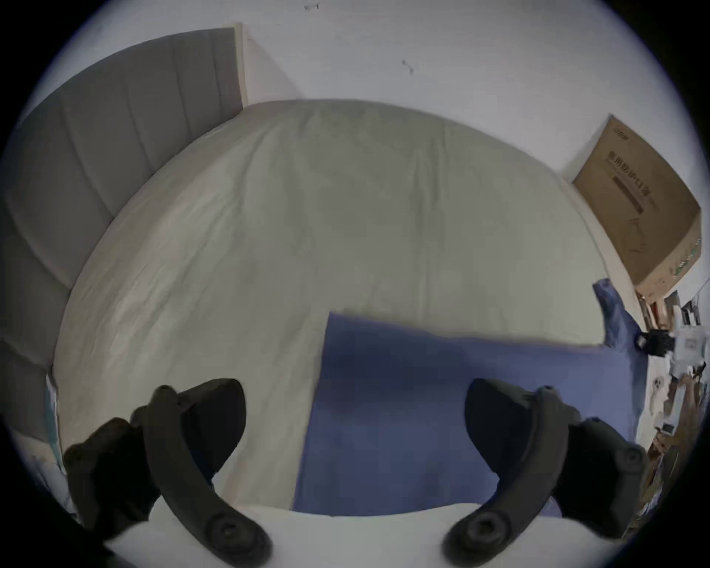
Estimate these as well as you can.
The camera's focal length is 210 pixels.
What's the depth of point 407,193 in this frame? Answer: About 0.246 m.
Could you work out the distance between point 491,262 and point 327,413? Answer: About 0.218 m.
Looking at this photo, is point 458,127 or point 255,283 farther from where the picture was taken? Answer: Point 458,127.
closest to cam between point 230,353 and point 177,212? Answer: Point 230,353.
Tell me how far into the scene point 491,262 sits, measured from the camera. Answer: About 0.202 m.
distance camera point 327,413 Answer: About 0.122 m.
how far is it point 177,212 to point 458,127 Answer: About 0.757 m.
